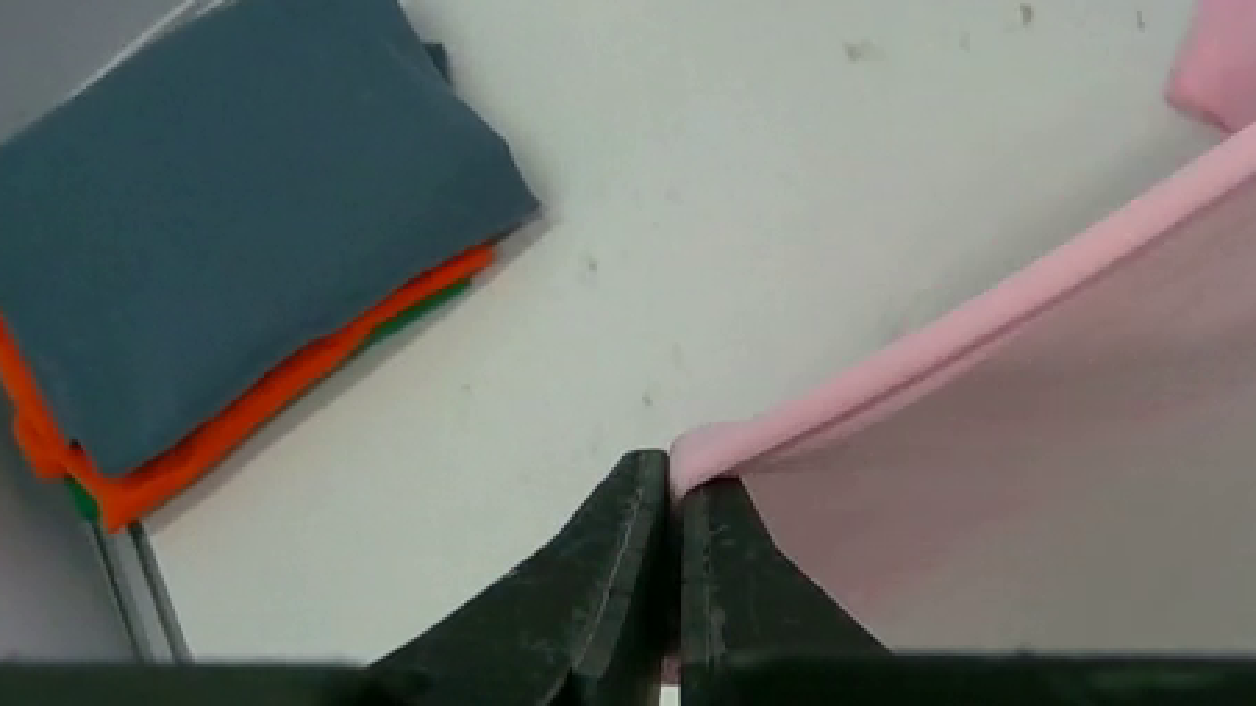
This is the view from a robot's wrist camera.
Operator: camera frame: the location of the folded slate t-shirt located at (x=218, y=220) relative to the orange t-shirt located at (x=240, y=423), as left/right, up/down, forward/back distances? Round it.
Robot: 1 cm left, 11 cm up, 1 cm back
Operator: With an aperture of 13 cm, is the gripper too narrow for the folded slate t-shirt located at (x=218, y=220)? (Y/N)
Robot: Y
